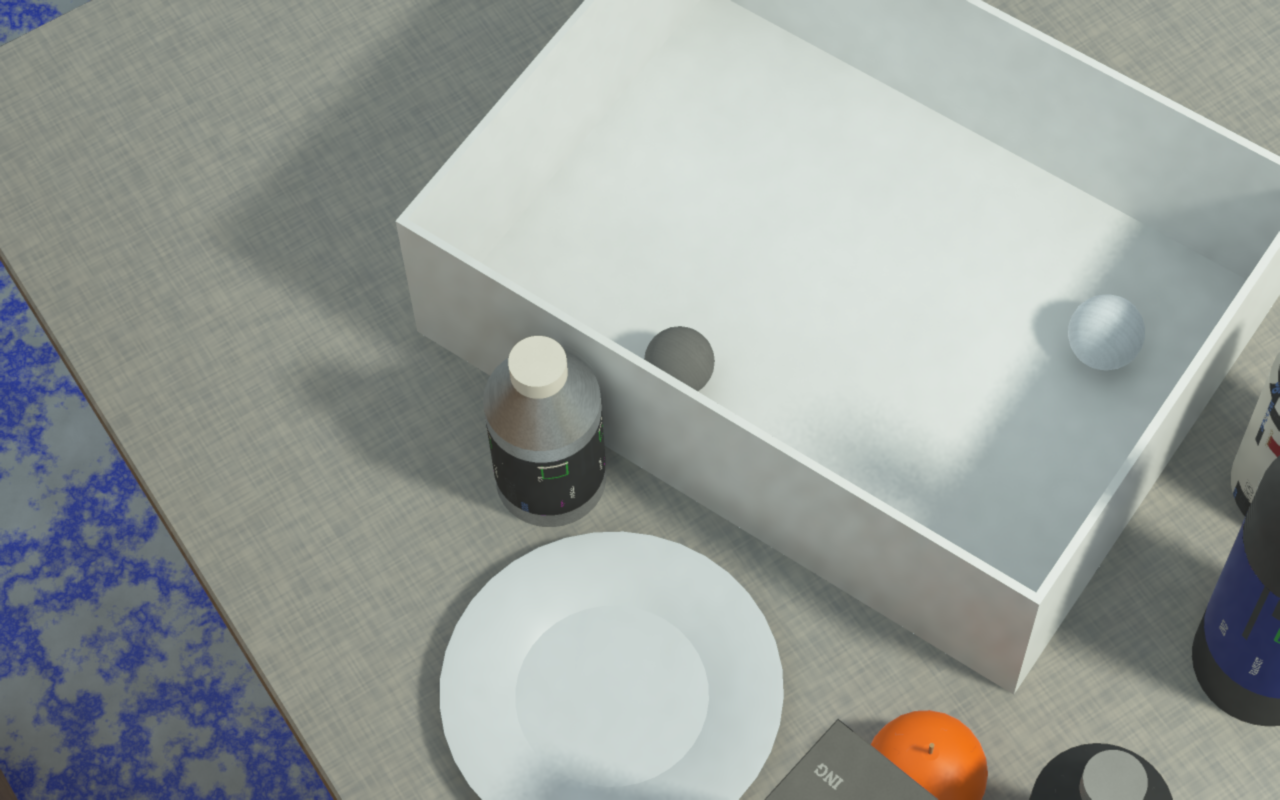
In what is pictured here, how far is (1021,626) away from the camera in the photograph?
131.1 centimetres

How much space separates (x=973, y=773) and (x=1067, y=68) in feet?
1.323

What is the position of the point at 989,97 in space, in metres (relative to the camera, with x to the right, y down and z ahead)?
(0.204, -0.177, 1.513)

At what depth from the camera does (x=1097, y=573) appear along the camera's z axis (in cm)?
141.7

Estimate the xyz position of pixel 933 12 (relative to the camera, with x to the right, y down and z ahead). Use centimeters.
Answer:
(16.8, -22.2, 148.1)

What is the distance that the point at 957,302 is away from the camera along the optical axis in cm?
149.6

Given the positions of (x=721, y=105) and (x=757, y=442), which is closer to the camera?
(x=757, y=442)

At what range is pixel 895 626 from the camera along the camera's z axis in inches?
55.30

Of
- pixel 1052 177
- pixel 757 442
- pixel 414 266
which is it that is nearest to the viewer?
pixel 757 442

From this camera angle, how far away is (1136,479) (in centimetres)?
135.9

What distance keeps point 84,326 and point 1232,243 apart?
2.178 feet

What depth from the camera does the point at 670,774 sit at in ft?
4.468

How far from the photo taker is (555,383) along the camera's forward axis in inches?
52.38

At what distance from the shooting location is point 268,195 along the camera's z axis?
5.067ft

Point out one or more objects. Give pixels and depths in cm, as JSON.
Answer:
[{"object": "plate", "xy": [611, 676], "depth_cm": 139.0}, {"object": "ball", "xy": [682, 355], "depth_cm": 143.9}]

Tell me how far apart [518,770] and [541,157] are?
1.210 feet

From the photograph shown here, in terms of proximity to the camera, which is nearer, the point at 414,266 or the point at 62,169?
the point at 414,266

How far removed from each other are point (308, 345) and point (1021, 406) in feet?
1.345
